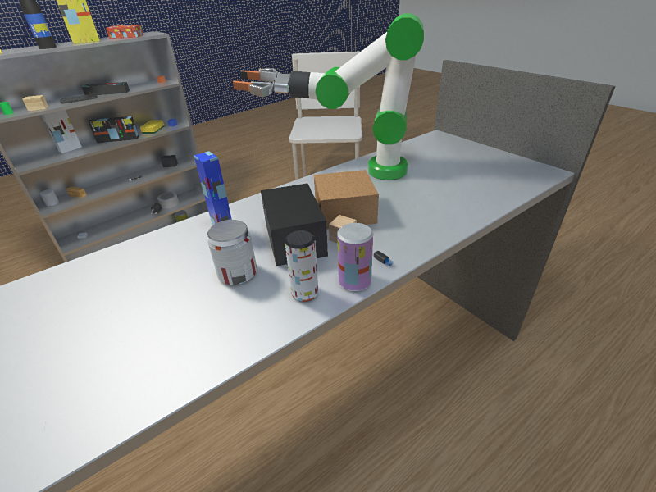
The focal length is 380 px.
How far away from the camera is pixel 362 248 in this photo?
2.198ft

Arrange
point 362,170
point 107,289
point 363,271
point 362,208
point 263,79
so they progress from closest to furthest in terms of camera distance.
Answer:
point 363,271 → point 107,289 → point 362,208 → point 362,170 → point 263,79

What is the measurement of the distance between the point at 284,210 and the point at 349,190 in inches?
7.08

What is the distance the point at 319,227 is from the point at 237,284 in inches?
7.97

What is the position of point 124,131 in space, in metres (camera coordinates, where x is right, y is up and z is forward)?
(-0.964, 0.541, 1.775)

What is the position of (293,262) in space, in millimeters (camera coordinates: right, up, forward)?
(-61, -30, 660)

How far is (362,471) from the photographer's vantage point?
3.814 ft

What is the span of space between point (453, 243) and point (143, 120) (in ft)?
5.766

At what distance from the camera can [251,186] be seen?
2.757 m

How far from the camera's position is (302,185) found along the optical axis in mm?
900

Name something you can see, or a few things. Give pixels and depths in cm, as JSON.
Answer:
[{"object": "can", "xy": [355, 256], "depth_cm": 67.9}, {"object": "jar", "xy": [232, 252], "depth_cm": 71.1}, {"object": "box", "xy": [347, 196], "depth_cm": 87.6}]

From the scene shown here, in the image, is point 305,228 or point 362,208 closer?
point 305,228

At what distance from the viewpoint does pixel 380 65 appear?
97.0 cm

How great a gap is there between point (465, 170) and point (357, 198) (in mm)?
461

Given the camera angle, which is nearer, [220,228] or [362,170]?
[220,228]

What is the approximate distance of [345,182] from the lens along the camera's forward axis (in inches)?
36.77

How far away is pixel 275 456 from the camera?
1.210 metres

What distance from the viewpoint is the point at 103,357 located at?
2.067ft
